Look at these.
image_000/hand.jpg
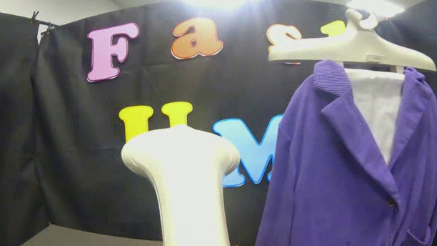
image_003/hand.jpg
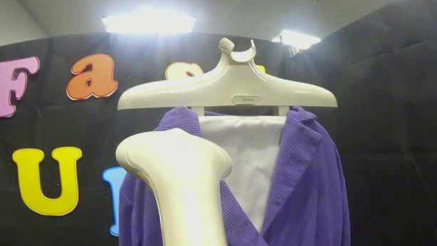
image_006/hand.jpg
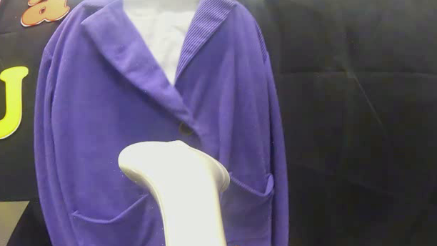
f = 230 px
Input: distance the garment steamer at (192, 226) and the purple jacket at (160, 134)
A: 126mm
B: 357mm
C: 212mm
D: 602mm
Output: C: 212mm
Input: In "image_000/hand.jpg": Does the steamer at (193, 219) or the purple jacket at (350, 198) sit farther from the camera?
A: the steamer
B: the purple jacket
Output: B: the purple jacket
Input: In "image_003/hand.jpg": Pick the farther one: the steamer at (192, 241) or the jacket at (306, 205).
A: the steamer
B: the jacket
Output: B: the jacket
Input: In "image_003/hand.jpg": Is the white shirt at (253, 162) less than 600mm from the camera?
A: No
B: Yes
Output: B: Yes
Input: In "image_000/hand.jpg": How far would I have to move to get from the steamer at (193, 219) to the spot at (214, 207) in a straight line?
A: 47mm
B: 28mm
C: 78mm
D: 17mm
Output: D: 17mm
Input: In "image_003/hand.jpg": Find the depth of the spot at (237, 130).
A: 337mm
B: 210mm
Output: A: 337mm
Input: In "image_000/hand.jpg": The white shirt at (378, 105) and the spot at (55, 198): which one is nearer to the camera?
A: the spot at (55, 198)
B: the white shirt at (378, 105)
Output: B: the white shirt at (378, 105)
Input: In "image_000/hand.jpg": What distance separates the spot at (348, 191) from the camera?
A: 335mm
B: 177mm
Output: A: 335mm
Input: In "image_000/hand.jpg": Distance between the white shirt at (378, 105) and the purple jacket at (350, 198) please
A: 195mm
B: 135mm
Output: A: 195mm
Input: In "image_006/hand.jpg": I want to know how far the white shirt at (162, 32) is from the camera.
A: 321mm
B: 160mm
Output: A: 321mm
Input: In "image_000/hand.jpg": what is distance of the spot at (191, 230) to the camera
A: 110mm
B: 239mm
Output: A: 110mm
